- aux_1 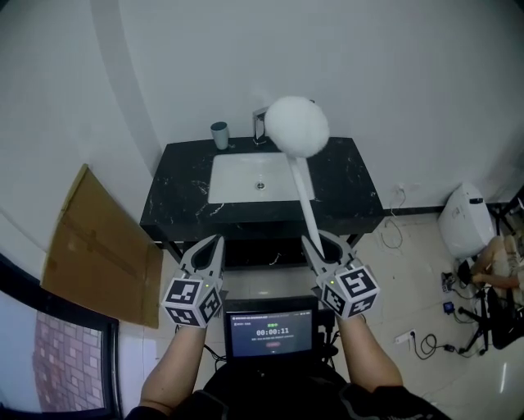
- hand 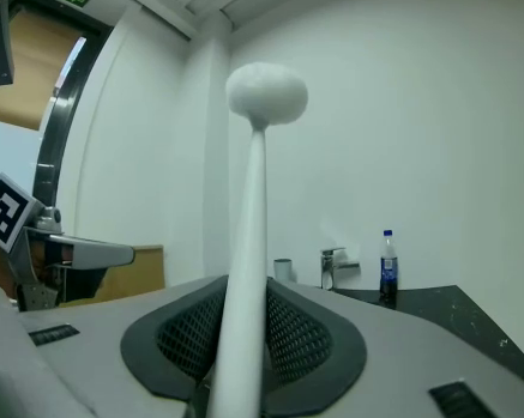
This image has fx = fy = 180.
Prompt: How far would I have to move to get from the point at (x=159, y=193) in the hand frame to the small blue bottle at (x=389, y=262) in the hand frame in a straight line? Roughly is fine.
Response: 121 cm

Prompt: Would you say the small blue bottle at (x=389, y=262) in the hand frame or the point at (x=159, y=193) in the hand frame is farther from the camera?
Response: the point at (x=159, y=193) in the hand frame

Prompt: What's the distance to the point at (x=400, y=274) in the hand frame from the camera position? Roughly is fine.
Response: 63 cm

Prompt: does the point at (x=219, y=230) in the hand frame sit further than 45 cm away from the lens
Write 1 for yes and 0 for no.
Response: 1

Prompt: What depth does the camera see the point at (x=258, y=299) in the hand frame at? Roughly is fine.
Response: 10 cm

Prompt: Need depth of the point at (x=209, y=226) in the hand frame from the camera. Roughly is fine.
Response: 94 cm

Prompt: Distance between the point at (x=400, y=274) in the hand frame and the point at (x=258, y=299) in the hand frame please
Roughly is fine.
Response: 80 cm

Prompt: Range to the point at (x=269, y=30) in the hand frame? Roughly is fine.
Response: 98 cm

